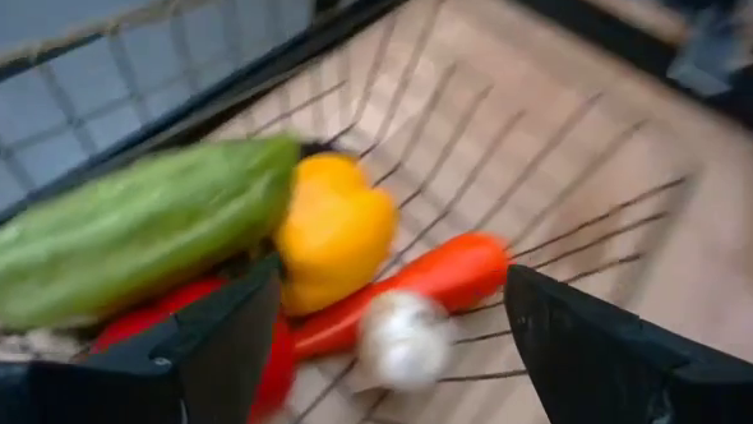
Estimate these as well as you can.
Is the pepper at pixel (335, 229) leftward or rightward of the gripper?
left
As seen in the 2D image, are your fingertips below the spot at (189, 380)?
no
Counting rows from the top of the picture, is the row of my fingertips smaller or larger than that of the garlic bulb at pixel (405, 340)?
smaller
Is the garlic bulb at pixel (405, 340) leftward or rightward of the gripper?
right
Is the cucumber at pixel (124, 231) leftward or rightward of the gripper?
left
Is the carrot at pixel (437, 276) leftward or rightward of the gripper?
right
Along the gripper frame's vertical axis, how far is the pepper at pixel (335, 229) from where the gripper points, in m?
down 0.026 meters
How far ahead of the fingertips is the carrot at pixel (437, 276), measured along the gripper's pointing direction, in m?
about 0.114 meters
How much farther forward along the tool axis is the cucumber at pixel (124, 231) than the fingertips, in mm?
about 40 millimeters
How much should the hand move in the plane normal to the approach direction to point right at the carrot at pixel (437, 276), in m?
right 0.035 meters, then down 0.062 meters
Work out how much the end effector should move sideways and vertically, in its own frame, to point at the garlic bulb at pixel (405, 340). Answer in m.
right 0.012 meters, then down 0.069 meters
